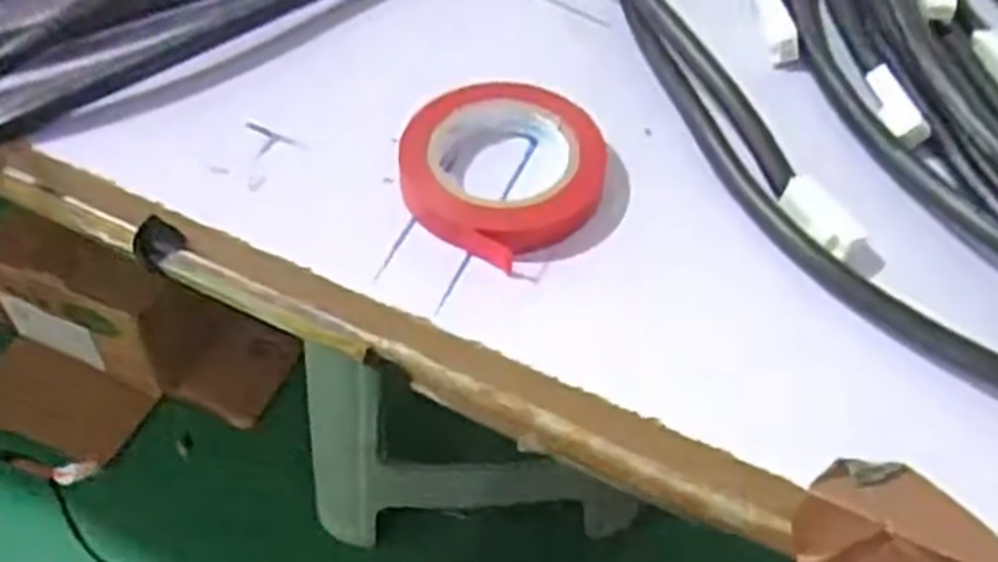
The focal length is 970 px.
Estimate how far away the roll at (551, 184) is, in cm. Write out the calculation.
Opposite edges: (399, 174), (606, 174)
Actual size ≈ 6.1 cm
Size in pixels = 606 − 399 = 207 px
Depth = focal length × actual size ÷ size in pixels = 970 × 6.1 ÷ 207 = 28.6 cm
